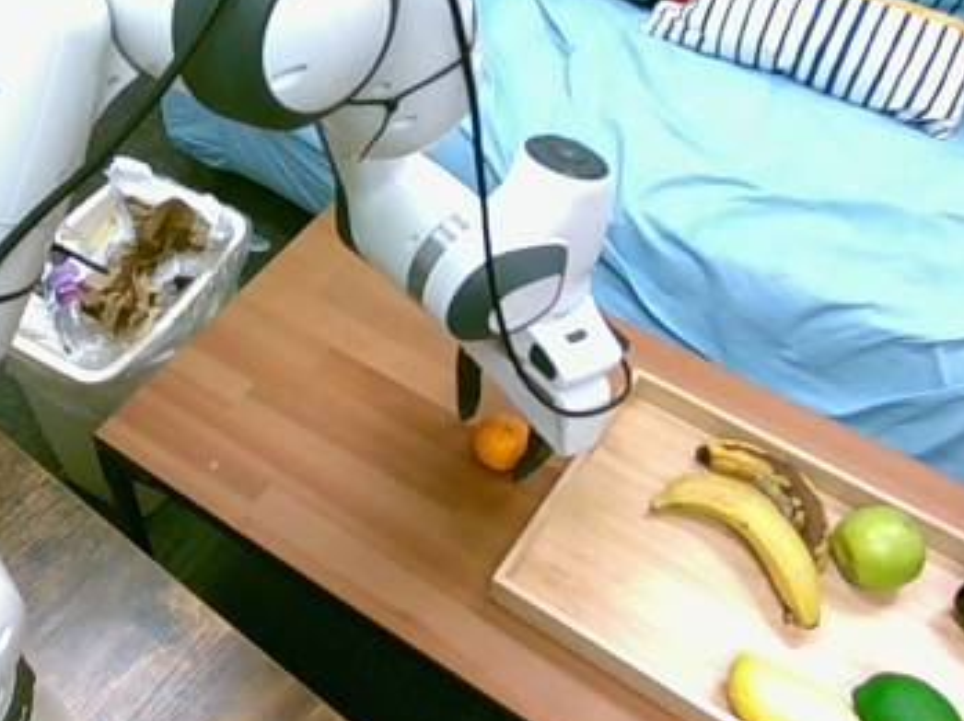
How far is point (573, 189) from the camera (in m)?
0.832
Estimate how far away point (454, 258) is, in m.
0.822
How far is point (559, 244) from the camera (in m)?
0.841
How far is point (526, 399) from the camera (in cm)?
98.4
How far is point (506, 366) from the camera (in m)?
0.996
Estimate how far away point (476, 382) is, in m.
1.076
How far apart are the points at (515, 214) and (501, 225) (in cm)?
1.4
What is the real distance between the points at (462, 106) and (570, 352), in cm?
34.4
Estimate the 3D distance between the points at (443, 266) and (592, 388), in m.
0.193
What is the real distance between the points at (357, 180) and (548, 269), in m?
0.156
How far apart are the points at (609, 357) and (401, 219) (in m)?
0.215
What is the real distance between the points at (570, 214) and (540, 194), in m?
0.029
